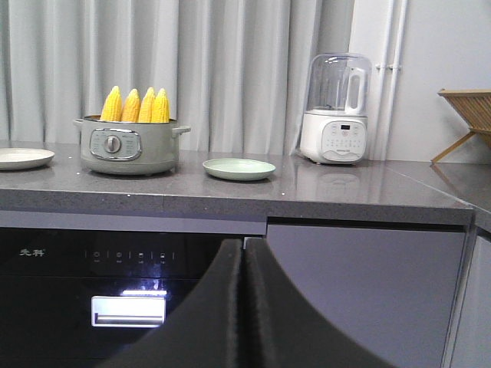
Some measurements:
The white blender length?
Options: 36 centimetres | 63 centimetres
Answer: 36 centimetres
